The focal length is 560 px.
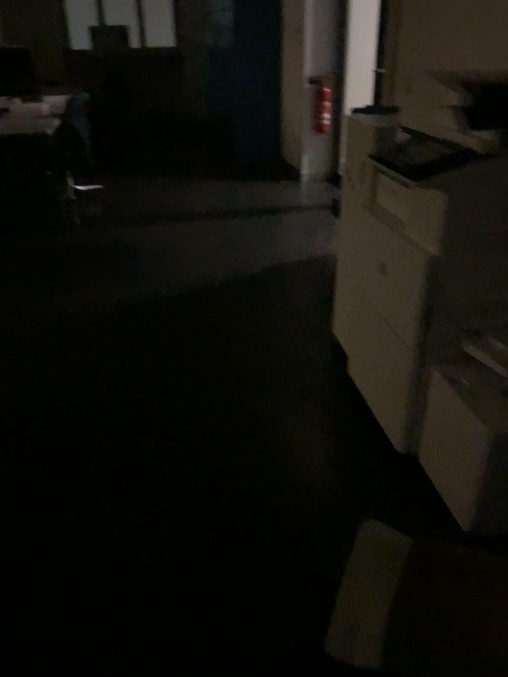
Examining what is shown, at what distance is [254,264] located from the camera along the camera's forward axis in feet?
11.9

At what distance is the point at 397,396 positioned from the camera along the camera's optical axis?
186 centimetres

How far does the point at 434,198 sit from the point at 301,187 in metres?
3.25

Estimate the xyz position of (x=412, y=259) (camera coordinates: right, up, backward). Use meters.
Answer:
(0.48, 0.22, -1.70)

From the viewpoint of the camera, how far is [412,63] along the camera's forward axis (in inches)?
116

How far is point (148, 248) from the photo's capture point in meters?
3.98

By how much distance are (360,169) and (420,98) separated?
321mm

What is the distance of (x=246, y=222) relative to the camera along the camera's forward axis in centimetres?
439

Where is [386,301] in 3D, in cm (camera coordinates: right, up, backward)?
(43, 10, -183)

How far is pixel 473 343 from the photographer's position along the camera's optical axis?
170 cm

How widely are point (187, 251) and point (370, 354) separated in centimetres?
221

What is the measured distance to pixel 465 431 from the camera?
5.24ft

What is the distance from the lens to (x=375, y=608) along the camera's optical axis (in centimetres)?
116

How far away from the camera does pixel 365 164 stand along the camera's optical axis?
205 centimetres

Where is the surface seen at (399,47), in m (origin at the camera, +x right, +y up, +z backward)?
(0.79, 1.53, -3.05)
